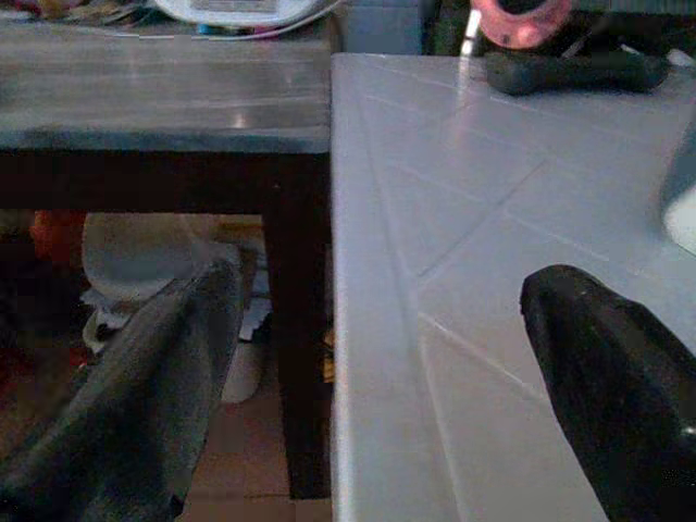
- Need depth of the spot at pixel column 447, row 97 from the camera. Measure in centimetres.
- Roughly 45.0 centimeters.
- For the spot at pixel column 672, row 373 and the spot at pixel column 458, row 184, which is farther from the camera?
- The spot at pixel column 458, row 184.
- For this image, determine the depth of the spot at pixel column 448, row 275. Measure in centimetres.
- The spot at pixel column 448, row 275 sits about 20.7 centimeters away.
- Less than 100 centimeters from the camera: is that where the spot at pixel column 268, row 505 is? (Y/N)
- Y
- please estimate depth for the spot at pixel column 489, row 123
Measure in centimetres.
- I'd estimate 39.2 centimeters.
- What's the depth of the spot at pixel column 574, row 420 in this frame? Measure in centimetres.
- About 8.2 centimeters.
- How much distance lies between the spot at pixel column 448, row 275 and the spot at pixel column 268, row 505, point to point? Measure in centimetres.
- The distance is about 77.5 centimeters.
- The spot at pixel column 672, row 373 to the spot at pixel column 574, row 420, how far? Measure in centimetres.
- Straight line: 2.4 centimeters.
